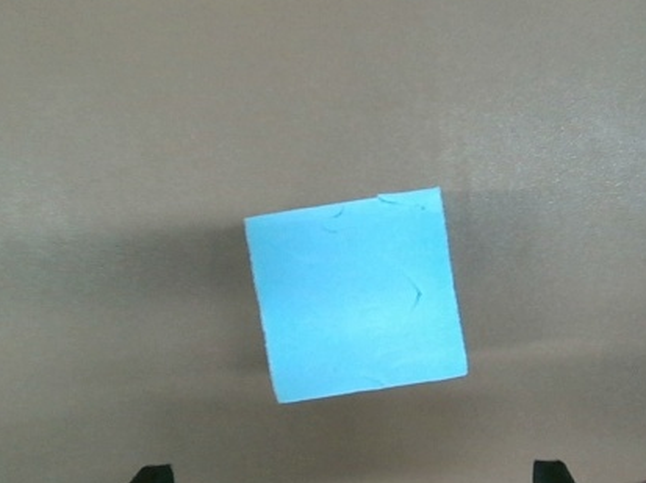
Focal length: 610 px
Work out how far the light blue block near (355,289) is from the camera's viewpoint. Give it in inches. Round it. 7
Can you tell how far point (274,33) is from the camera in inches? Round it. 10
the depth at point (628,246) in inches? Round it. 9
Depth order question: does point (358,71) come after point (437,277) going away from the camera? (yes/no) Yes.
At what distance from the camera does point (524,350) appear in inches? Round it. 9
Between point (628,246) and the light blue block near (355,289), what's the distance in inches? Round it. 5
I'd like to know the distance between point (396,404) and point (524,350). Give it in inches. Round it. 2
